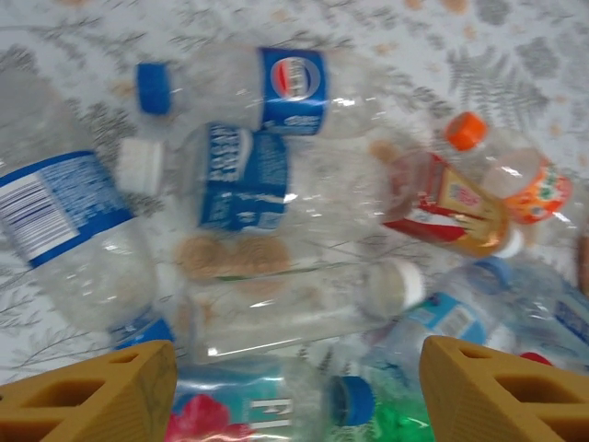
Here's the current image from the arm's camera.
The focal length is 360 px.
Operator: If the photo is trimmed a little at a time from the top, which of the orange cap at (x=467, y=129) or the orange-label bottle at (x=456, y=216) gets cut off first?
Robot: the orange cap
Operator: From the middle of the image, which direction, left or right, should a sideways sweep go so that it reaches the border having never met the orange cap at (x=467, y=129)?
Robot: left
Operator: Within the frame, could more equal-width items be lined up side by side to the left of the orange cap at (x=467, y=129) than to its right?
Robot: yes
